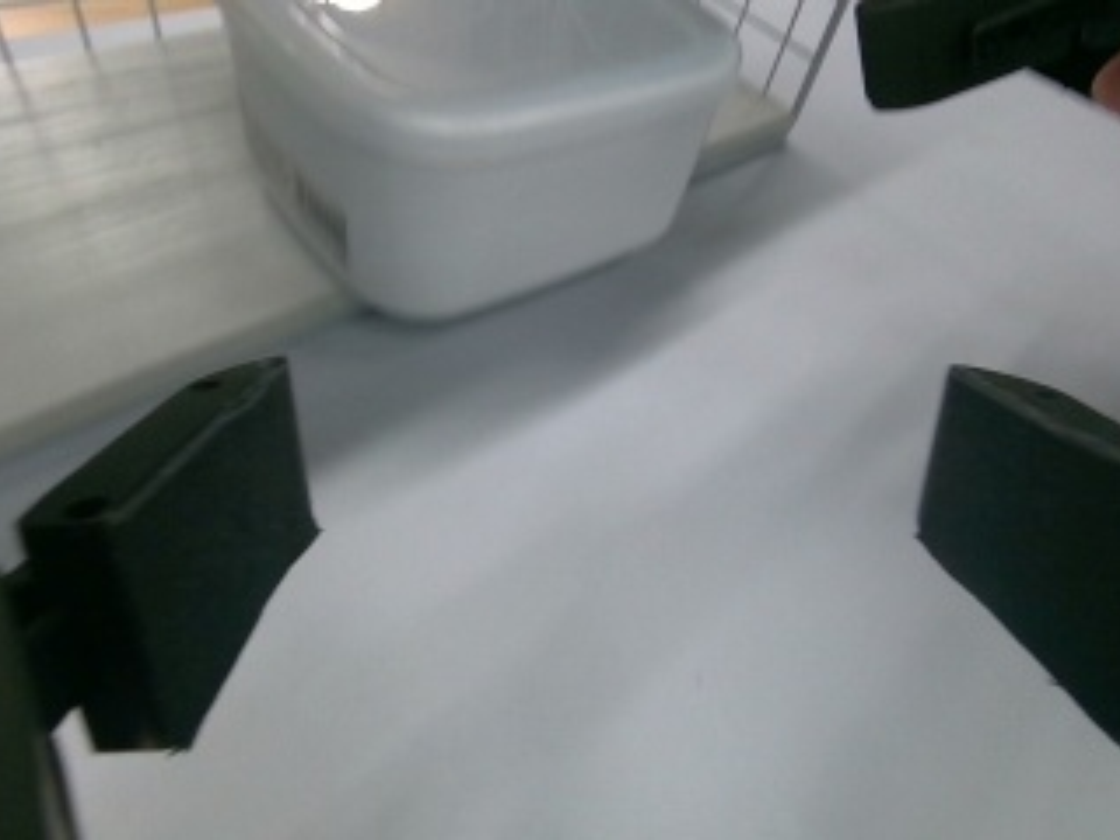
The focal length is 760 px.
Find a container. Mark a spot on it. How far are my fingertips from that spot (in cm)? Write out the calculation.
Where the fingertips would meet: pixel (631, 434), depth ≈ 11.2 cm
Container: pixel (477, 131), depth ≈ 16.5 cm
Ahead = object depth - fingertip depth = 16.5 - 11.2 = 5.3 cm
Right of the fingertips ≈ -2.9 cm
Down from the fingertips ≈ -6.5 cm
Total distance = sqrt(ahead^2 + right^2 + down^2) = sqrt(5.3^2 + (-2.9)^2 + (-6.5)^2) = 8.9 cm
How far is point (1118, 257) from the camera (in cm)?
33.5
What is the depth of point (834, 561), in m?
0.20
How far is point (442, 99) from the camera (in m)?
0.16
